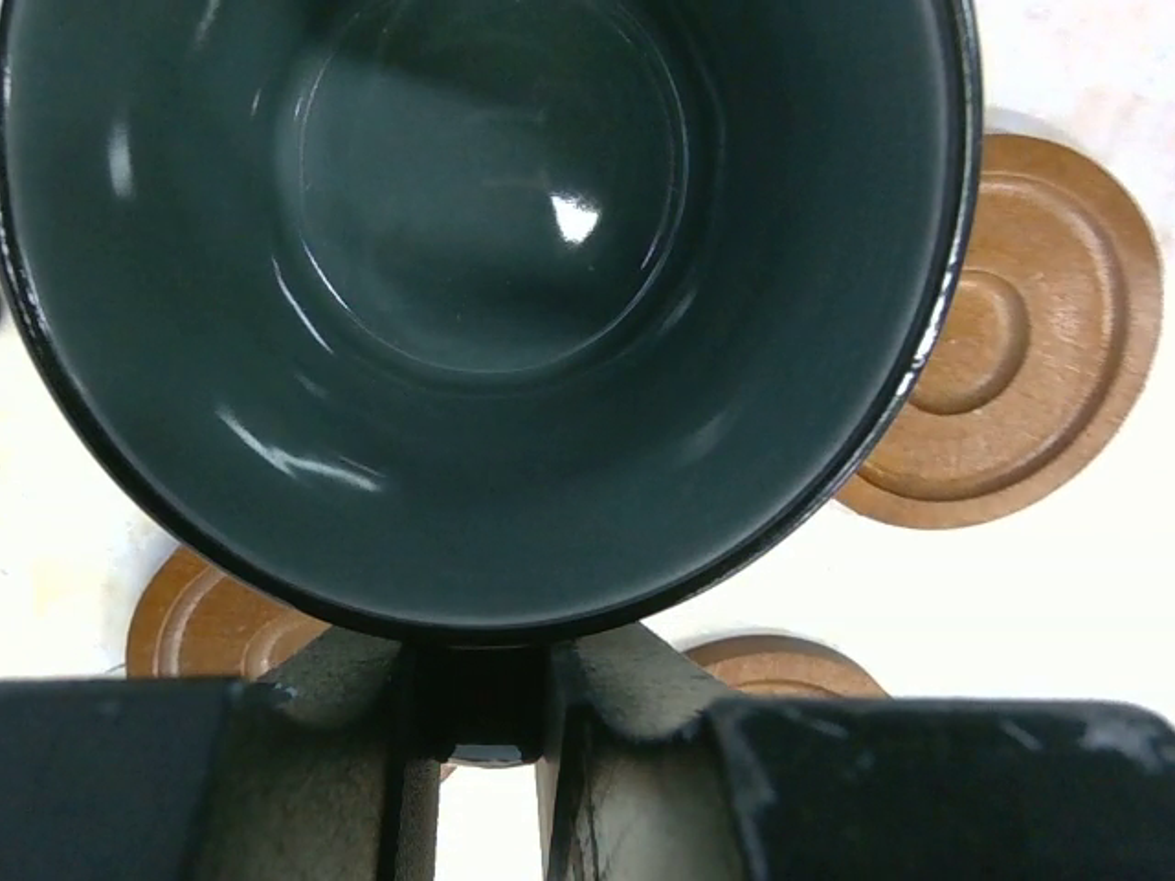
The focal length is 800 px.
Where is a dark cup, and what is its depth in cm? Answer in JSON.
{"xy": [480, 270], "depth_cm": 12.2}
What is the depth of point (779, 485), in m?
0.082
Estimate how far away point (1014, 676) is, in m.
0.260
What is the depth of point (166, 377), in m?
0.089
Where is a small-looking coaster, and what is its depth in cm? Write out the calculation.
Position in the image: (1041, 356)
Opposite edges: (956, 525), (1102, 170)
Apparent size = sqrt((1102 - 956)**2 + (525 - 170)**2) = 384 px
Actual size ~ 10.2 cm
Depth = focal length * actual size / apparent size = 800 * 10.2 / 384 = 21.2 cm
